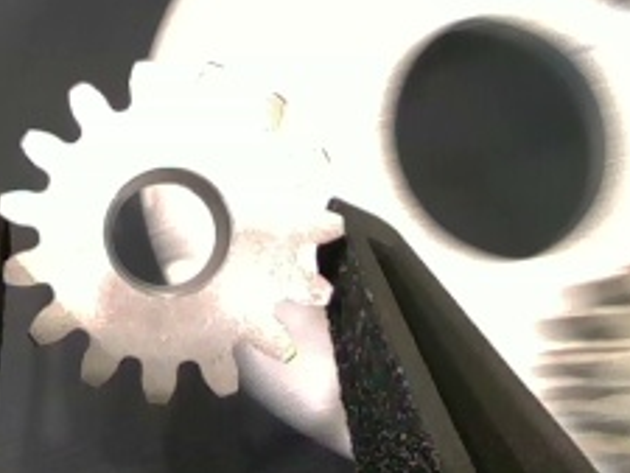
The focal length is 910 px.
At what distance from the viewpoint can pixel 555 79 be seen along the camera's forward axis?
209 mm

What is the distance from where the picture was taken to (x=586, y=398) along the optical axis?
0.188 meters

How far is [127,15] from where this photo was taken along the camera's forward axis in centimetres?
19.5

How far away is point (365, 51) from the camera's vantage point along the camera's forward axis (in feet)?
0.643

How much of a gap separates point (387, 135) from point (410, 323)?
0.322ft

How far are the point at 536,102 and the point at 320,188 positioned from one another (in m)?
0.107

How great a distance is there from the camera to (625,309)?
183 mm

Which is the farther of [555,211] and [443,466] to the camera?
[555,211]

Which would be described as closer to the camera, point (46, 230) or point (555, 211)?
point (46, 230)

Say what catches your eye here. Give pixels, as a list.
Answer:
- silvery planetary gear (166, 230)

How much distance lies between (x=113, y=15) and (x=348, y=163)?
0.060 m

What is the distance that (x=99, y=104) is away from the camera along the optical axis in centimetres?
10.7

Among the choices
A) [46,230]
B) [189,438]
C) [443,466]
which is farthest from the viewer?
[189,438]

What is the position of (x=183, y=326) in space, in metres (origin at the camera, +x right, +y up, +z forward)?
(-0.016, -0.011, 0.108)

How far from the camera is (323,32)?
0.636 feet

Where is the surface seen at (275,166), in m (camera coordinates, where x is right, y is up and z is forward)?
(-0.005, 0.008, 0.111)

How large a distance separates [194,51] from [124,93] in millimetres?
18

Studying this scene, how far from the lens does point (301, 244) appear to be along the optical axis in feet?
0.367
